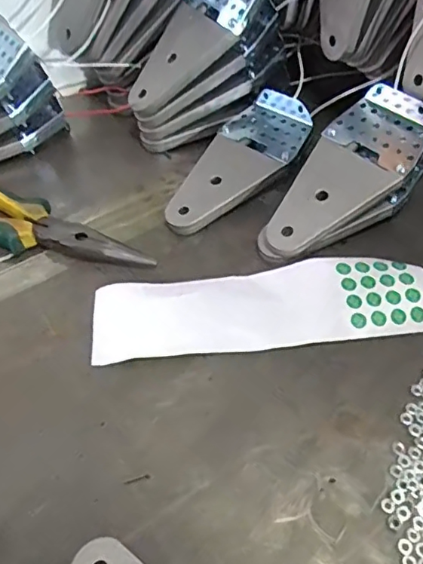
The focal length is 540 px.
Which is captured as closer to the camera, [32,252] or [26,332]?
[26,332]

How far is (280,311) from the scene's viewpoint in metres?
0.350

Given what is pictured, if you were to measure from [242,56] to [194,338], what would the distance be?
0.234 meters

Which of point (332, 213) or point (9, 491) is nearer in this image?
point (9, 491)

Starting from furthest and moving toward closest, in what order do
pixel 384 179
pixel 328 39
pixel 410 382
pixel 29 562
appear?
pixel 328 39 > pixel 384 179 > pixel 410 382 > pixel 29 562

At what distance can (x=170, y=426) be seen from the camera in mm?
312

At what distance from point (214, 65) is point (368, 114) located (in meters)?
0.127

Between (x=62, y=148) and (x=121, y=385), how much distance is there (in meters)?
0.234

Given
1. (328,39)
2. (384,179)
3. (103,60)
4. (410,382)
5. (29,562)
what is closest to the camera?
(29,562)

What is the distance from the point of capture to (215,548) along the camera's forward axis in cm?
27.1

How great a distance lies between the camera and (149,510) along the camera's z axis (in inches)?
11.16

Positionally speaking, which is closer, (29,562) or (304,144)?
(29,562)

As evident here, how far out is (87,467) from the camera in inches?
11.67

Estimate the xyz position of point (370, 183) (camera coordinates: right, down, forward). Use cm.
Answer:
(10.9, -6.7, 36.6)

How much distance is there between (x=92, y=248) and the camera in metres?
0.378

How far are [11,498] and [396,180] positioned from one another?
0.303m

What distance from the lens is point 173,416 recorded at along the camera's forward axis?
1.033 feet

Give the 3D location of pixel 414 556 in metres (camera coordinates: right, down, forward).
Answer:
(0.099, 0.133, 0.267)

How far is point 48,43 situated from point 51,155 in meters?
0.101

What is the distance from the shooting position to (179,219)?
397 millimetres

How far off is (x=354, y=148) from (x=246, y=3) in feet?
0.453

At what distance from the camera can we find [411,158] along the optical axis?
0.371 metres

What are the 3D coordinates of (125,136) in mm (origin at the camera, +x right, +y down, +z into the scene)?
(-75, -128, 470)
